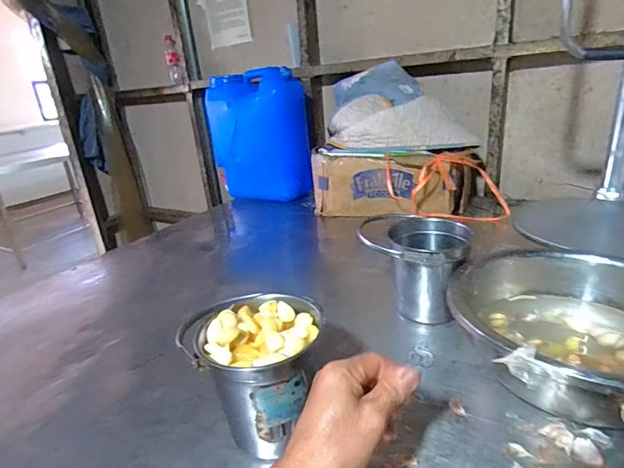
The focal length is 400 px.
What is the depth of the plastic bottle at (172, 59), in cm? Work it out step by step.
Edges: (168, 34), (176, 84)
Physical span: about 21.7 cm
Apparent span = sqrt((176 - 168)^2 + (84 - 34)^2) = 51 px
Depth = focal length * physical span / apparent span = 400 * 21.7 / 51 = 170.2 cm
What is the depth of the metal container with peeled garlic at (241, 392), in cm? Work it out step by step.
Edges: (264, 293), (264, 461)
Physical span: about 18.9 cm
Apparent span = 461 - 293 = 168 px
Depth = focal length * physical span / apparent span = 400 * 18.9 / 168 = 45.0 cm
